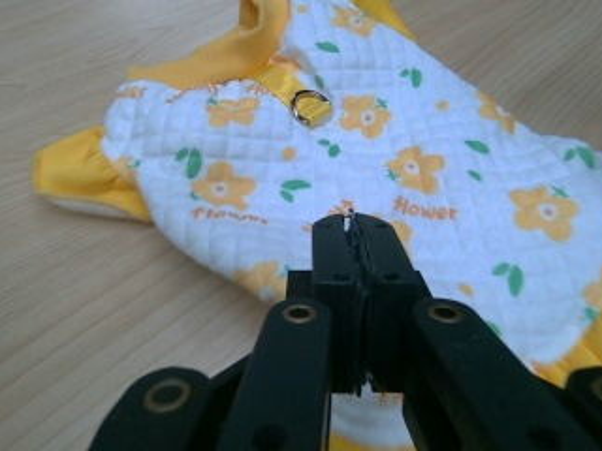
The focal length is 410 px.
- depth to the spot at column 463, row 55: 0.274 m
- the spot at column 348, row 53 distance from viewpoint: 0.236 m
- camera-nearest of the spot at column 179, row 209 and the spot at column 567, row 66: The spot at column 179, row 209
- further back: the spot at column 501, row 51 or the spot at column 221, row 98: The spot at column 501, row 51
